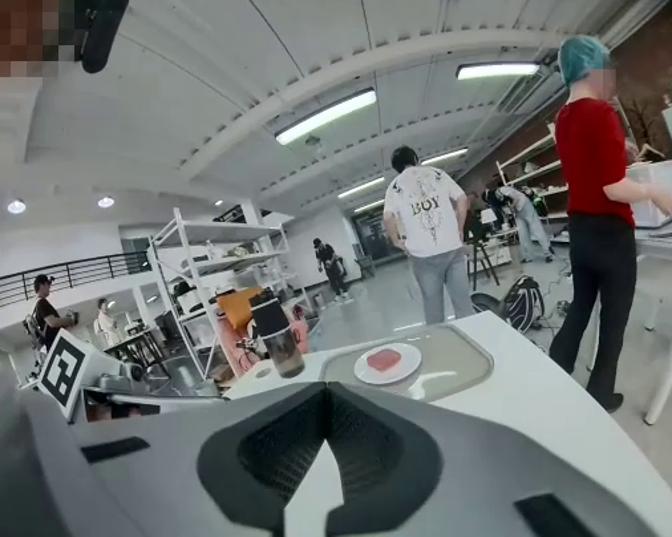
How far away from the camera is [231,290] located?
1907 mm

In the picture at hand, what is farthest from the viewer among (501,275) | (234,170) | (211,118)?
(234,170)

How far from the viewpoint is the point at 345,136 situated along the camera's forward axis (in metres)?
3.175

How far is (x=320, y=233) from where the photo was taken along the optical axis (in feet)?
19.111

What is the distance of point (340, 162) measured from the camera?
373.9 cm

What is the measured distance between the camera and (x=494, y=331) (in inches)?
15.22

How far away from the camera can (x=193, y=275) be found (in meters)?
1.581

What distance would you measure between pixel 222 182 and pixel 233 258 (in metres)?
1.809

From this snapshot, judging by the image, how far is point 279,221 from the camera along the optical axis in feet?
19.384

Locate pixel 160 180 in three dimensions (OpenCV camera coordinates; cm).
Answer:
(-227.7, -120.6, 200.3)

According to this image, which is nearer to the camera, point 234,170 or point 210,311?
point 210,311

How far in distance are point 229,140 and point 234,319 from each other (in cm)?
202.1

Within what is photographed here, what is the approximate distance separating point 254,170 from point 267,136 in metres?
0.906

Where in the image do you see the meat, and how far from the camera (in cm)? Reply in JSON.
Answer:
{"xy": [385, 360], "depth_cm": 41.7}

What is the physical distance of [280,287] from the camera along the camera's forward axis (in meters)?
3.502

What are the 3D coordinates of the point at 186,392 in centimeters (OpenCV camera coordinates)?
(-161.8, 132.5, 161.5)

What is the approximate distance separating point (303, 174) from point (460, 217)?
341.4 cm

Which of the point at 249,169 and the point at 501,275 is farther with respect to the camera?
the point at 249,169
